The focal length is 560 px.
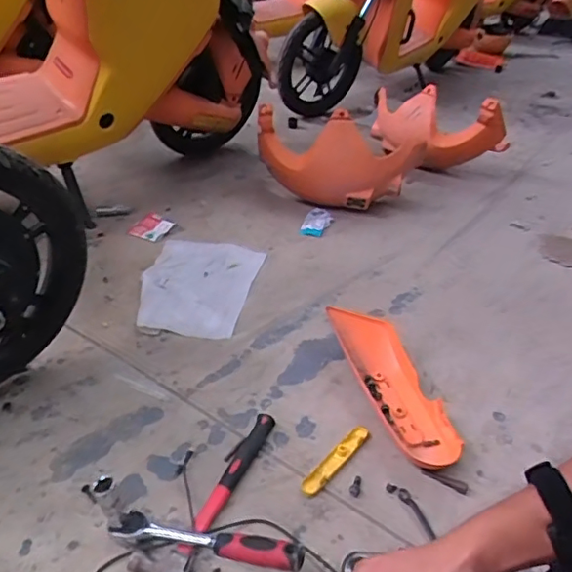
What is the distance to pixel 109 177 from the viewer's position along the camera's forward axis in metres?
1.607

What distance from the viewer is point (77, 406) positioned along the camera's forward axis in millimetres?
854

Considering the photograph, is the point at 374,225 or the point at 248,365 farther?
the point at 374,225

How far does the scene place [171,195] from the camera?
167.7 cm

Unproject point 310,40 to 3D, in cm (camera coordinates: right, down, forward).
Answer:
(9.7, -95.9, 217.1)

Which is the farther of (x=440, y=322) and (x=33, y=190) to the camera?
(x=440, y=322)

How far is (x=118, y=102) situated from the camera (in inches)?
50.91

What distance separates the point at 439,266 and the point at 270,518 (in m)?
0.756

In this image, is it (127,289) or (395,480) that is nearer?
(395,480)

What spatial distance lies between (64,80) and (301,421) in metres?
0.959

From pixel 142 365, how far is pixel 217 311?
0.191 metres

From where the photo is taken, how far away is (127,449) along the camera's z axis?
0.796 m

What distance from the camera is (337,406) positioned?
0.881m

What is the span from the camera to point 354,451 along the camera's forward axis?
0.805m

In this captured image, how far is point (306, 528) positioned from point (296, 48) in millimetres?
1886

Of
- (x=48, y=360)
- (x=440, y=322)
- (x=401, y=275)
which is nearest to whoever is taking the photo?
(x=48, y=360)

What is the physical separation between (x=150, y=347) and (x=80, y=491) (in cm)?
29.8

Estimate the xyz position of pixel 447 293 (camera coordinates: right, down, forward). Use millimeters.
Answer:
(345, 16, 1186)

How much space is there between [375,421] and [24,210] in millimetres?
596

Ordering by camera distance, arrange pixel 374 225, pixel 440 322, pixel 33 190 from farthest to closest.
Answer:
pixel 374 225 → pixel 440 322 → pixel 33 190

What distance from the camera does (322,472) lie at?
767 millimetres

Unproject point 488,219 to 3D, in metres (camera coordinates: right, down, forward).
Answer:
(0.565, -0.186, 1.548)

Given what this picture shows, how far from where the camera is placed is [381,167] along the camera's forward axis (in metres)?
1.435
